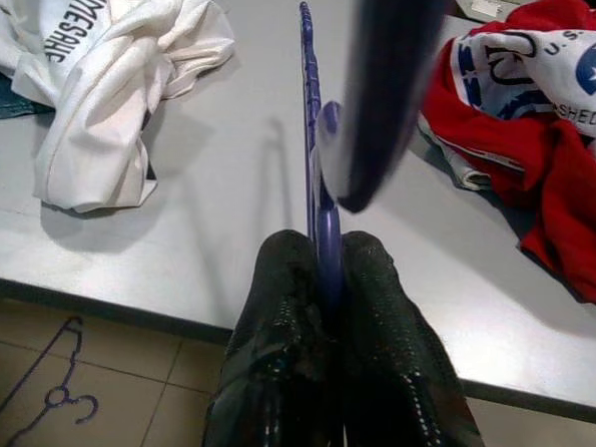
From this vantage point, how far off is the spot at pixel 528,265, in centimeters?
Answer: 26.0 cm
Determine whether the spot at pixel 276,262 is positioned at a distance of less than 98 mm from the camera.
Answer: yes
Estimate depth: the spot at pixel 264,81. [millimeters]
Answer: 365 mm
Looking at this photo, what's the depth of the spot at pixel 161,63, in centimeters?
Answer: 28.4 cm
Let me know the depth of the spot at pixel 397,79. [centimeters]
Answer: 5.4 cm
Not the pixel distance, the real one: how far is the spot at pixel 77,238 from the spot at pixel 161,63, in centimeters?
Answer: 14.4 cm
